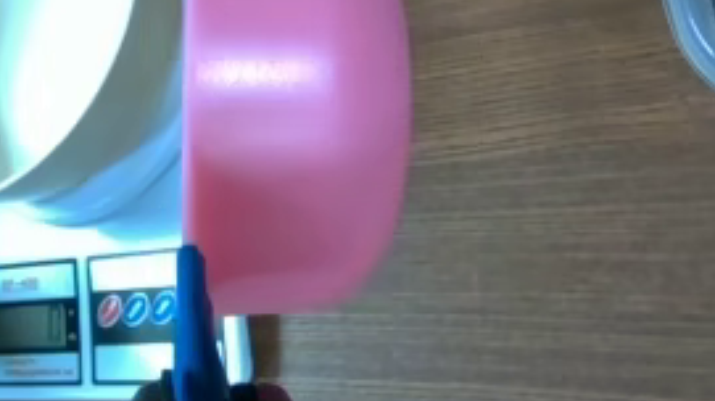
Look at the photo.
how far between point (634, 278) and point (584, 75)
1) 118 millimeters 2) 48 millimeters 3) 76 millimeters
3) 76 millimeters
What is the Euclidean distance between point (175, 238) and point (560, 135)?
1) 86 millimeters 2) 159 millimeters
2) 159 millimeters
what depth is point (98, 193) at
1) 239 millimeters 2) 501 millimeters 3) 165 millimeters 4) 346 millimeters
4) 346 millimeters
Compute the depth of point (634, 278) in camera coordinates.
1) 104 millimeters 2) 318 millimeters 3) 182 millimeters 4) 556 millimeters
2) 318 millimeters
Find the distance between point (626, 270) and the camera.
1) 197 millimeters 2) 319 millimeters
2) 319 millimeters
Tell me the distance between the camera and point (175, 238).
1) 181 millimeters 2) 360 millimeters
2) 360 millimeters
Find the real distance, not the image one, between point (98, 193) and point (626, 270).
1) 202 millimeters 2) 290 millimeters
1) 202 millimeters
